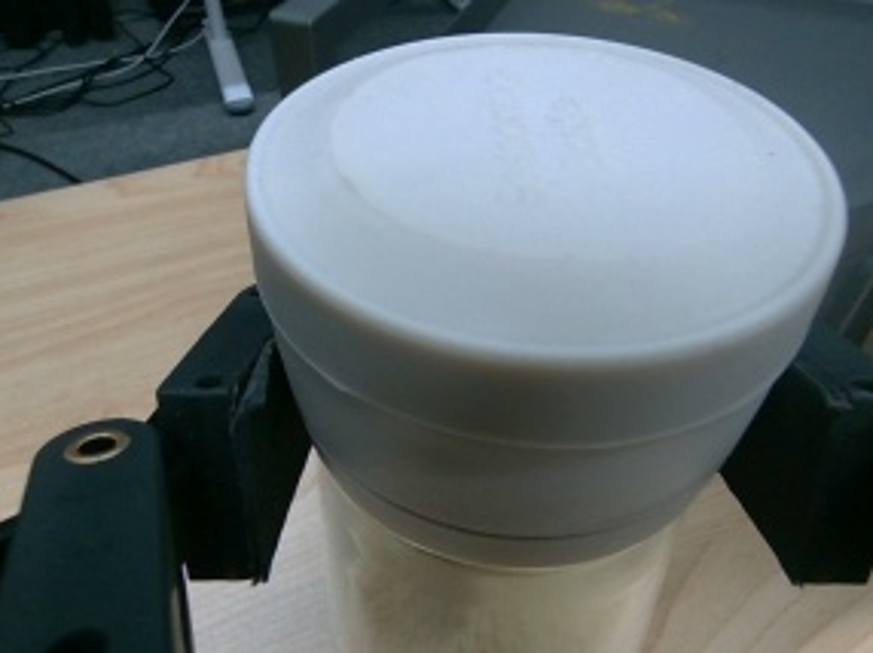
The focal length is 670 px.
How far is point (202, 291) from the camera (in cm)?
30.5
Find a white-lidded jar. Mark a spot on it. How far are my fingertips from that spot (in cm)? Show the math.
Where the fingertips would meet: pixel (508, 329), depth ≈ 11.2 cm
White-lidded jar: pixel (544, 209), depth ≈ 6.6 cm
Ahead = object depth - fingertip depth = 6.6 - 11.2 = -4.6 cm
Right of the fingertips ≈ 0.0 cm
Down from the fingertips ≈ -1.3 cm
Distance = √(ahead² + right² + down²) = √((-4.6)² + 0.0² + (-1.3)²) = 4.8 cm
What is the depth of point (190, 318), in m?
0.293
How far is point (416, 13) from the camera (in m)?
1.799
